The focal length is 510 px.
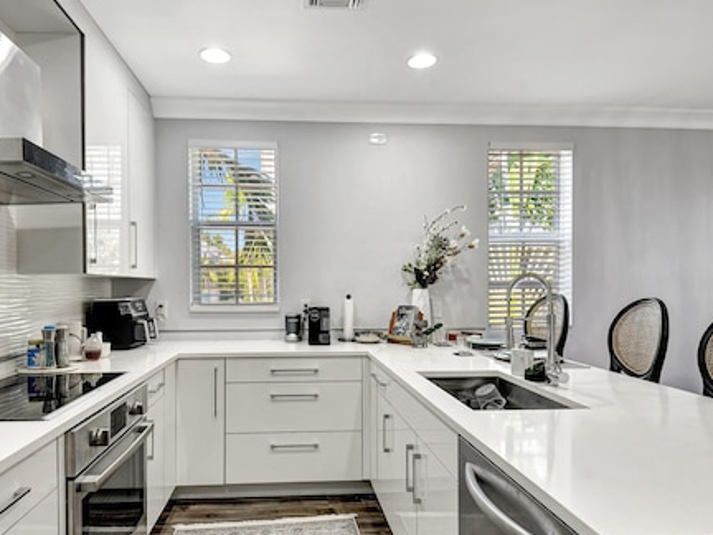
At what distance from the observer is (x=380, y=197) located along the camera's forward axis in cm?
361

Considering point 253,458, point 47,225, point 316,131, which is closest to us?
point 47,225

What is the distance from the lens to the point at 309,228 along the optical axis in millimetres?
3510

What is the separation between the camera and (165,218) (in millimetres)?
3350

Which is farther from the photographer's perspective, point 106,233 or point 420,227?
point 420,227

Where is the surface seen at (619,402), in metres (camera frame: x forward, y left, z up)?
(1.64, -0.81, -0.42)

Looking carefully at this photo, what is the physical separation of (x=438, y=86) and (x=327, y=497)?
257 cm

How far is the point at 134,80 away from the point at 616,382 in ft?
9.46

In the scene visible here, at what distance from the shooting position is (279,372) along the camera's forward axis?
2.84 metres

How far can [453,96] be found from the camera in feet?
11.2

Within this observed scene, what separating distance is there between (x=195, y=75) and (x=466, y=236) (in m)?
2.08

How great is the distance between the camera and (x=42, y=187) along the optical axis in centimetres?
172

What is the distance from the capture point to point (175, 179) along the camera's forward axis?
337cm

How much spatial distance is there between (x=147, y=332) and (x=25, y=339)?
34.4 inches

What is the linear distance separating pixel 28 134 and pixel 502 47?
2234 millimetres

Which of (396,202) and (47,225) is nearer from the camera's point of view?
(47,225)

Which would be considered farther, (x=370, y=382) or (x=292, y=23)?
(x=370, y=382)

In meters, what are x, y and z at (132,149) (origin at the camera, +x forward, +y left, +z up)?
(2.82, 1.29, 0.68)

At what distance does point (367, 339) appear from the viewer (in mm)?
3315

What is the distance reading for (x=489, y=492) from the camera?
3.96 ft

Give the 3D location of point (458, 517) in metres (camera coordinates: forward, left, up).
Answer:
(1.42, -0.28, -0.69)

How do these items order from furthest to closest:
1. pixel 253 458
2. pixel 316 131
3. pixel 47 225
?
pixel 316 131 → pixel 253 458 → pixel 47 225

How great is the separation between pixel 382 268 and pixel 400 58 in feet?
4.59
